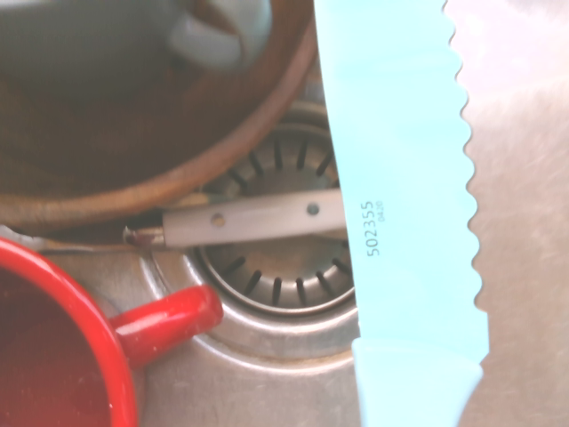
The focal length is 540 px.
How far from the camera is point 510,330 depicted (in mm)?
187

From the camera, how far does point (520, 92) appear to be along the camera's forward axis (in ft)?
0.635

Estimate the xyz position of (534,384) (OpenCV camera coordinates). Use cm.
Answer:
(8.5, 6.0, 18.5)

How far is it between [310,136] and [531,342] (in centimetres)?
10.5

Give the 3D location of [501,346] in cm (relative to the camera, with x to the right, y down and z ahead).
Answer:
(7.4, 4.7, 18.6)

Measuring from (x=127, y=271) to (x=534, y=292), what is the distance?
5.70 inches

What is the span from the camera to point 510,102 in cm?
19.3

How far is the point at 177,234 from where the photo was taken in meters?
0.184

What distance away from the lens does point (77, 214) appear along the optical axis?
15.5 cm

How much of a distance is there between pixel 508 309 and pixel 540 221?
1.29 inches

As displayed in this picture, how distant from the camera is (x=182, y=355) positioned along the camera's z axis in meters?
0.187

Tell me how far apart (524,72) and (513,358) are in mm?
100

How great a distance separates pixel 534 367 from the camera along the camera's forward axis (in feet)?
0.608

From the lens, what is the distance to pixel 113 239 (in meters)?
0.201
